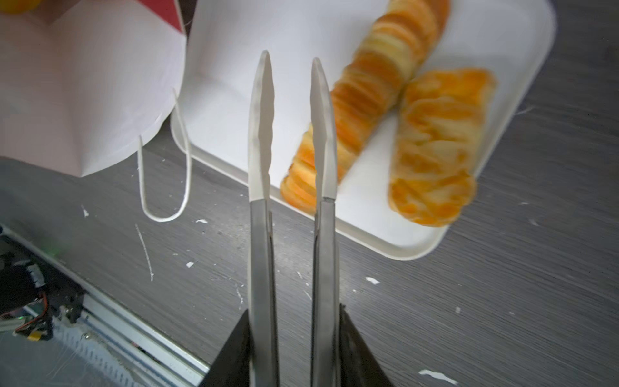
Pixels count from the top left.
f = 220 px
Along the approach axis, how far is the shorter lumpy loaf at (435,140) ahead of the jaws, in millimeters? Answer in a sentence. The approach-axis offset between the TCP and the shorter lumpy loaf at (435,140) is 97 mm.
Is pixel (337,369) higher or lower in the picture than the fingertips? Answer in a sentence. In the picture, pixel (337,369) appears lower than the fingertips.
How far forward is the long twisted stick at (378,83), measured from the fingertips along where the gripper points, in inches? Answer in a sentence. The gripper's remaining advance to be level with the long twisted stick at (378,83) is 5.2 in.
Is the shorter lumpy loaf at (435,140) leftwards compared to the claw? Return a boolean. false
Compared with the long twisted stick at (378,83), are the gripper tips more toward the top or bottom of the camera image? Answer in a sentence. The gripper tips are closer to the bottom edge than the long twisted stick at (378,83).
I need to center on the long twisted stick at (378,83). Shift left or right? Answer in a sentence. From the hand's current position, the long twisted stick at (378,83) is to the right.
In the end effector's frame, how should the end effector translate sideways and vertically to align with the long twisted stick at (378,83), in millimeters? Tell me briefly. You'd move 69 mm right and 84 mm up.
